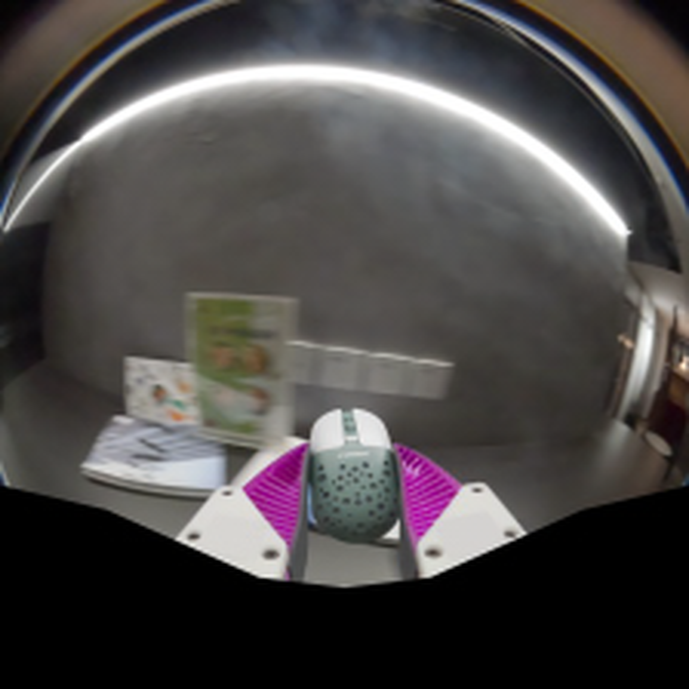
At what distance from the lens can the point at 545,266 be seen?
56.3 centimetres

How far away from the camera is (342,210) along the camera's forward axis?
0.508 metres

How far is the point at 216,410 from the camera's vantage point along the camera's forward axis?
0.501 m

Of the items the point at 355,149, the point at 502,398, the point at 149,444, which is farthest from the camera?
the point at 502,398

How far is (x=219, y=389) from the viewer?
491 mm

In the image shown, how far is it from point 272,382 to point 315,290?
0.202m

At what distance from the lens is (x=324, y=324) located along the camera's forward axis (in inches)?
21.74

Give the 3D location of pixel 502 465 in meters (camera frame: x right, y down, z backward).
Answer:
(0.417, 0.323, -0.565)

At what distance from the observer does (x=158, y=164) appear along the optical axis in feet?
1.427

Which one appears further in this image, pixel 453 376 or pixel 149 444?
pixel 453 376

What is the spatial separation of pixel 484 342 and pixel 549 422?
44.1 centimetres

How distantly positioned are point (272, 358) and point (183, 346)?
247 millimetres

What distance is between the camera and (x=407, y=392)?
1.948 ft

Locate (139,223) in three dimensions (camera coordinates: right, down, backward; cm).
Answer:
(-51.2, -30.1, -46.6)

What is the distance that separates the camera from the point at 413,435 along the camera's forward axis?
0.623m

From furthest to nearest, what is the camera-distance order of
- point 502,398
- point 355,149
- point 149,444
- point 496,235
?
point 502,398 → point 496,235 → point 355,149 → point 149,444

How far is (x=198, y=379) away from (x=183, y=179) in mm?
471

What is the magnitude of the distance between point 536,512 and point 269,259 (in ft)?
2.632

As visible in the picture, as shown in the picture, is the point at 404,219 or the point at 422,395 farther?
the point at 422,395

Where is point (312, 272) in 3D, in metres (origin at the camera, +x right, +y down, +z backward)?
(-0.066, -0.144, -0.529)

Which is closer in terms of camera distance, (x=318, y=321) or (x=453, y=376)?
(x=318, y=321)

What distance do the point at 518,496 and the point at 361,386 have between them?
0.467 meters

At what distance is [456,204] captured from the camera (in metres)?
0.518
